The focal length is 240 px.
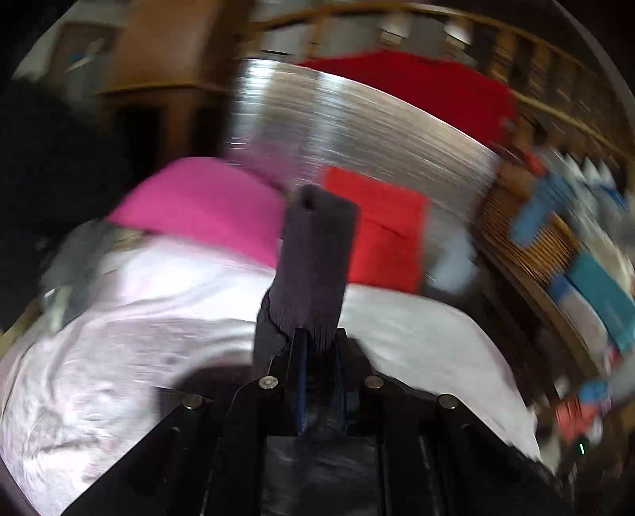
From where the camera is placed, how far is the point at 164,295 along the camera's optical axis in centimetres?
43.5

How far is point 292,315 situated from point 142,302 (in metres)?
0.45

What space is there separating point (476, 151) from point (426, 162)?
23.3 cm

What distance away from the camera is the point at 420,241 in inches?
32.40

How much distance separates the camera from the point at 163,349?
13.48 inches

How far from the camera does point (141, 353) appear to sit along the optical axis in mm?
319

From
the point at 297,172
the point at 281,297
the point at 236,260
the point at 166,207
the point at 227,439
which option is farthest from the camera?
the point at 297,172

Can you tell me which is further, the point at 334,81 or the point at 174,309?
the point at 334,81

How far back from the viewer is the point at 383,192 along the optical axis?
81.2cm

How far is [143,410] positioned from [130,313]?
0.22 metres

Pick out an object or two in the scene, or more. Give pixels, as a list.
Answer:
- ribbed cuff (318,262)

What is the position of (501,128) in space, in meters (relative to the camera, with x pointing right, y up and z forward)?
(0.747, 0.580, 0.631)

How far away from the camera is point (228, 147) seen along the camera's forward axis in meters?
0.76

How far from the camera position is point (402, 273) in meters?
0.77

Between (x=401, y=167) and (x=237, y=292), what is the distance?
2.347ft

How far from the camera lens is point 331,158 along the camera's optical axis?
800 millimetres

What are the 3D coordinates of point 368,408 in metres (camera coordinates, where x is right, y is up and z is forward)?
(0.016, -0.043, 0.067)

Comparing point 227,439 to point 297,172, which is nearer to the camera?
point 227,439
